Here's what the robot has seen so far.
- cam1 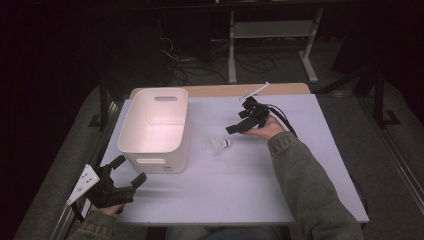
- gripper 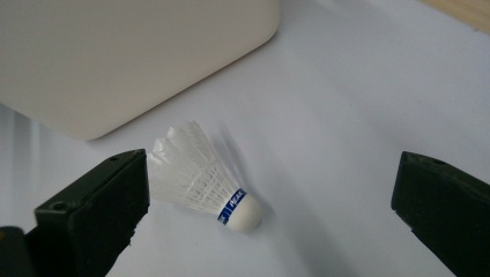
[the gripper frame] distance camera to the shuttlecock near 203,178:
17.5 cm.
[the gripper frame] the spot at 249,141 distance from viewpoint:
20.7 cm.
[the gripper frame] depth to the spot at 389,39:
22.1 cm.
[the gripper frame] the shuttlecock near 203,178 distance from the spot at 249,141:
5.2 cm.
